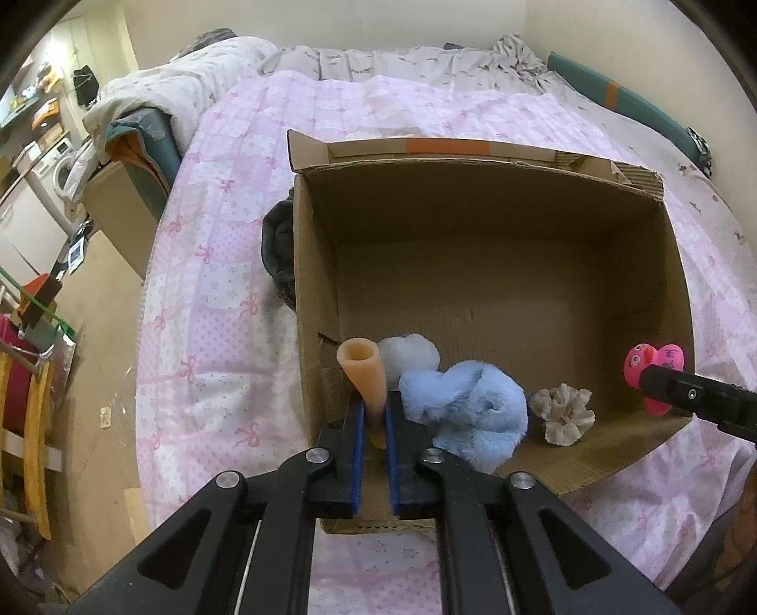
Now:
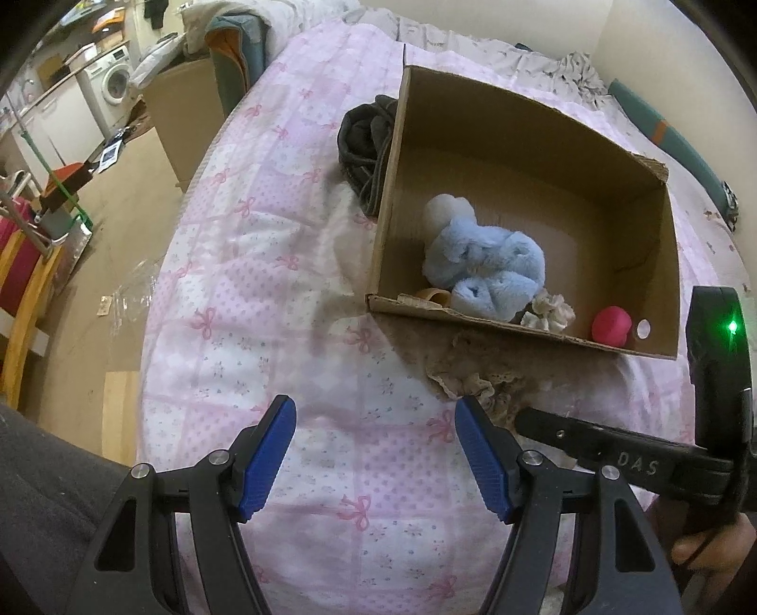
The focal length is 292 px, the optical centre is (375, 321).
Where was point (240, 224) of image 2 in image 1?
[189, 390]
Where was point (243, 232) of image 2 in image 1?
[196, 399]
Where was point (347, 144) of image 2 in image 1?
[275, 258]
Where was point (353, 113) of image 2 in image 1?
[272, 216]
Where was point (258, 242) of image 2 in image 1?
[212, 414]
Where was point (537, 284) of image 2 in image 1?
[518, 434]
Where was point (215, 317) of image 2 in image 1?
hidden
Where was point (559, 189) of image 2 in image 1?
[537, 242]
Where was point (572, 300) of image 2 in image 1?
[573, 378]
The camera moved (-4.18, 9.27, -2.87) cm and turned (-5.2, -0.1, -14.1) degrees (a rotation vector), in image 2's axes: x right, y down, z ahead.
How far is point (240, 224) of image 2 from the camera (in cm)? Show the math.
Match in image 1: (189, 390)
Lens distortion: too large to triangulate
Depth by eye ≈ 24.7 cm
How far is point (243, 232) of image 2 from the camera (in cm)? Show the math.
Match in image 1: (196, 399)
Lens distortion: too large to triangulate
Depth by eye ≈ 24.6 cm
